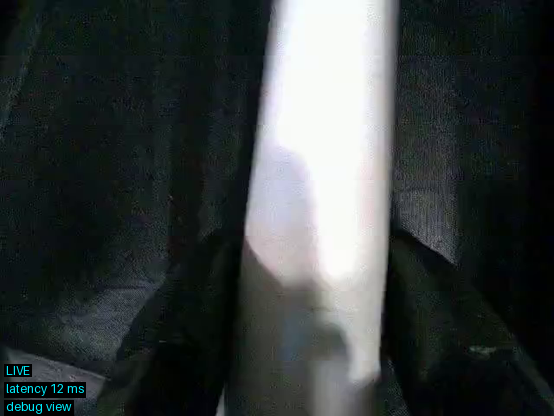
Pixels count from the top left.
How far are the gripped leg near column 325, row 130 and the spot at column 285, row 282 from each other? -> A straight line from the gripped leg near column 325, row 130 to the spot at column 285, row 282 would be 3.9 centimetres long.
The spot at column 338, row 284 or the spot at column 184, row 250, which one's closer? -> Out of the spot at column 184, row 250 and the spot at column 338, row 284, closest to the camera is the spot at column 338, row 284.
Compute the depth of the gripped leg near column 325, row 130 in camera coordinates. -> The gripped leg near column 325, row 130 is at a depth of 8.7 centimetres.
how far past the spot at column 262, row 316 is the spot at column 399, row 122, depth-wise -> Subtracting the depth of the spot at column 262, row 316 from that of the spot at column 399, row 122 gives 3.8 centimetres.
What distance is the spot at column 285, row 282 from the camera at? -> The estimated depth of the spot at column 285, row 282 from the camera is 8.0 centimetres.
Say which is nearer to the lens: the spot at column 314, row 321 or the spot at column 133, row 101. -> The nearer to the camera, of the spot at column 314, row 321 and the spot at column 133, row 101, is the spot at column 314, row 321.
